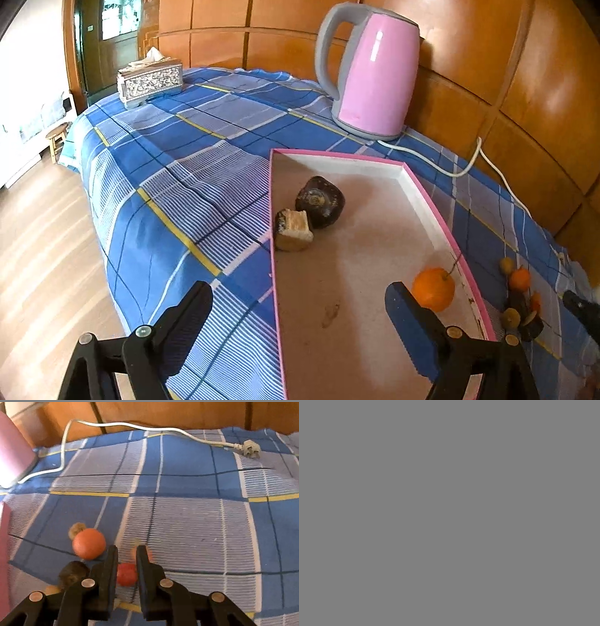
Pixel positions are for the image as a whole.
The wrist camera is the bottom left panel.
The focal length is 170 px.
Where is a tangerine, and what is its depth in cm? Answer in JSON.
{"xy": [89, 543], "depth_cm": 18.3}
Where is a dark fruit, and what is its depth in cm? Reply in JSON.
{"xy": [74, 574], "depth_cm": 16.8}
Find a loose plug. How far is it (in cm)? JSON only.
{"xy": [252, 448], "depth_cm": 23.1}
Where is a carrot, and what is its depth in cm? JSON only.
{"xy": [127, 574], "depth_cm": 16.1}
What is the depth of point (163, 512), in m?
0.223
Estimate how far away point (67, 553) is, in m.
0.214
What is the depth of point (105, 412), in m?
0.397
